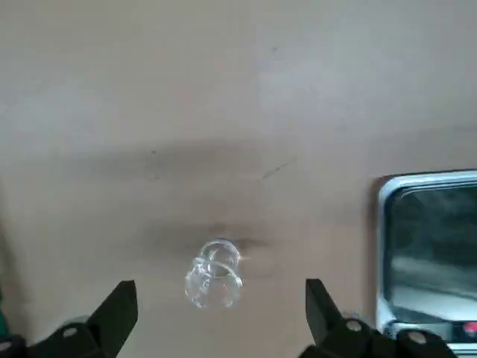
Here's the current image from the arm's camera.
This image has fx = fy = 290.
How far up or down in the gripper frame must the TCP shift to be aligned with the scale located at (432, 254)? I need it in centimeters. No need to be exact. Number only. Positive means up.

-3

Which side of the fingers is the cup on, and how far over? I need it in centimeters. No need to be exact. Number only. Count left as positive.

+2

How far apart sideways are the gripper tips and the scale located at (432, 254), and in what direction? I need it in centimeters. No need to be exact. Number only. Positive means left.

-19

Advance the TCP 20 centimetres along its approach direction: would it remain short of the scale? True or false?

False.

